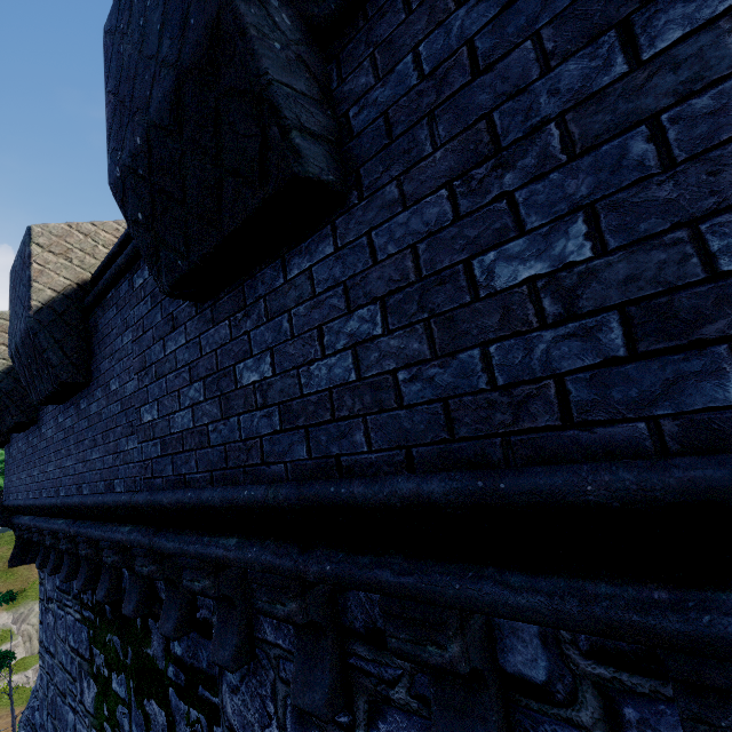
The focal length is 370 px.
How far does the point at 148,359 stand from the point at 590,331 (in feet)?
10.4

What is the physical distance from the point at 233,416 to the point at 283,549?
795 millimetres

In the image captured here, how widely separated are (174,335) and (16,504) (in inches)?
268

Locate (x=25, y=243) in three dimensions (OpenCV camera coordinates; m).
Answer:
(-3.74, -1.35, 4.03)

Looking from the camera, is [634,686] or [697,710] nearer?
[697,710]

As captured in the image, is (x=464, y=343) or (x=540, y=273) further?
(x=464, y=343)

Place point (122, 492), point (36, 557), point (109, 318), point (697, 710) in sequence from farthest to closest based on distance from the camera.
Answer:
1. point (36, 557)
2. point (109, 318)
3. point (122, 492)
4. point (697, 710)

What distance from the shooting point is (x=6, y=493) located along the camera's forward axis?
26.0 ft

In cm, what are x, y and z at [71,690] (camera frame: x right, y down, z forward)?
(-483, 532, 601)

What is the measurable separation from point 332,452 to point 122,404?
2.74 metres

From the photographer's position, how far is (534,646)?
5.08 ft

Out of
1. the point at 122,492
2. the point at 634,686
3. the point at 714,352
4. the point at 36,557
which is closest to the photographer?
the point at 714,352

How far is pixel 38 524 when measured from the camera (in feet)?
19.6

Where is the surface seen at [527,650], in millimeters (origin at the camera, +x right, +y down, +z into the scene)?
(692, 1215, 1564)

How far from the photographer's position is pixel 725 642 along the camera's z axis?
0.88 metres

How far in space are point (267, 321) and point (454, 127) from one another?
1.26 m

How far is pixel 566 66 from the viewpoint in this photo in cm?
108

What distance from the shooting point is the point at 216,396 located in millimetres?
2314

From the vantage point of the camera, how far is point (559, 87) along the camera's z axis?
109cm

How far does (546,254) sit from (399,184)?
2.17ft

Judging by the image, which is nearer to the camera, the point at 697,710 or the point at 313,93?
the point at 697,710

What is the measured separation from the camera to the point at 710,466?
82 centimetres

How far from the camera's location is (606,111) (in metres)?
1.01
